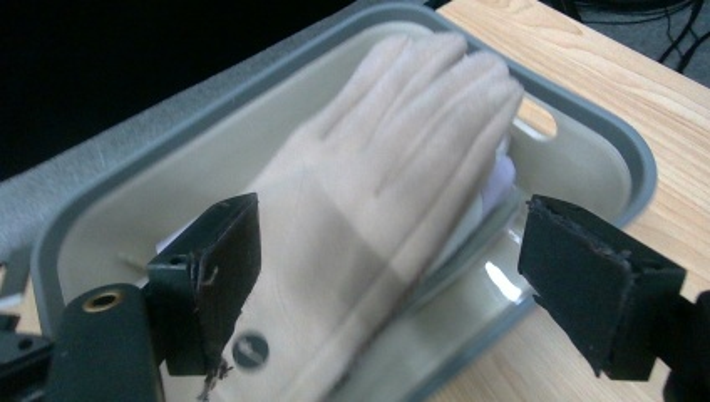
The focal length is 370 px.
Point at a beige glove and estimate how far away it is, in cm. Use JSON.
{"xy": [369, 183], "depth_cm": 14.3}
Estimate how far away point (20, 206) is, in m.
1.164
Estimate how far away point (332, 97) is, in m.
0.262
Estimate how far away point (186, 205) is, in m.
0.245
